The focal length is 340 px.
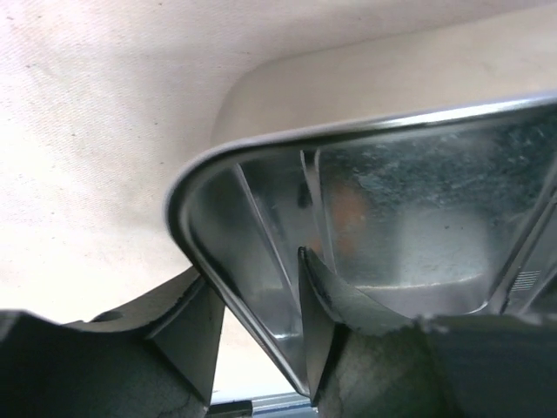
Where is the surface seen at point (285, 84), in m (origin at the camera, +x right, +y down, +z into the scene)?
(0.003, -0.036, 0.096)

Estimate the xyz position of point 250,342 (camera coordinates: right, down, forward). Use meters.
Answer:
(-0.020, 0.099, 0.260)

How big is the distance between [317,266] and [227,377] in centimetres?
23.9

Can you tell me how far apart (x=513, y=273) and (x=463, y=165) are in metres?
0.093

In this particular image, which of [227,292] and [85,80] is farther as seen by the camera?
[227,292]

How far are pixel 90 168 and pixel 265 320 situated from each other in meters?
0.096

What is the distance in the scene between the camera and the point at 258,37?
0.100m

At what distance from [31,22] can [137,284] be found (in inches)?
4.94

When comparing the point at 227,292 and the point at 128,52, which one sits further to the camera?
the point at 227,292

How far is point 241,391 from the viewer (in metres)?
0.344

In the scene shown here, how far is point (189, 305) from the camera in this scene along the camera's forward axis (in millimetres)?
84

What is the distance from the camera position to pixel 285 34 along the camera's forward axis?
0.101 metres

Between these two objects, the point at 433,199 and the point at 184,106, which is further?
the point at 433,199

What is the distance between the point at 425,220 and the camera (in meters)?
0.151

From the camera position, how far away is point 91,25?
0.298ft

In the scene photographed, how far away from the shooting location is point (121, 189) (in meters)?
0.132

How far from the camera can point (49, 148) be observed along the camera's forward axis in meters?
0.114
